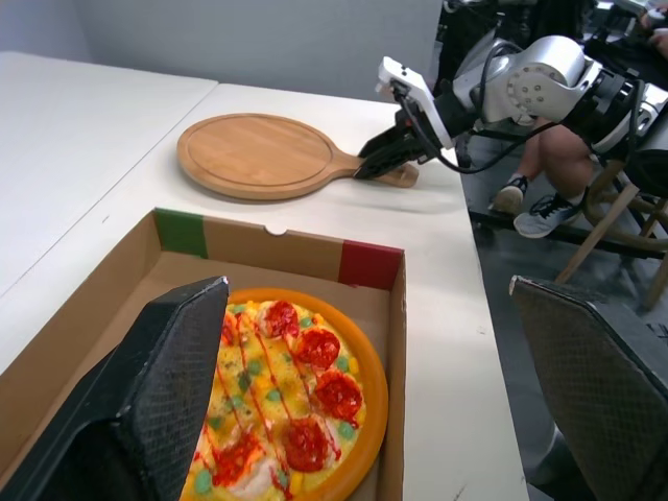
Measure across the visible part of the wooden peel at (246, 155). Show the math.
Real span ≈ 21.4 cm
Edges: (178, 151), (359, 163)
Apparent span = sqrt((359 - 178)^2 + (163 - 151)^2) = 181 px
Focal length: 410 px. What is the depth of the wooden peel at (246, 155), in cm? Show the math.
Depth = focal length * real span / apparent span = 410 * 21.4 / 181 = 48.5 cm
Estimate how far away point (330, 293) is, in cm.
35.8
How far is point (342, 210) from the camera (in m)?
0.454
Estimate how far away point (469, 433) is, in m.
0.280
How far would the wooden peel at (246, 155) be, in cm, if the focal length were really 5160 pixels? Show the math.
Depth = focal length * real span / apparent span = 5160 * 21.4 / 181 = 610.1 cm
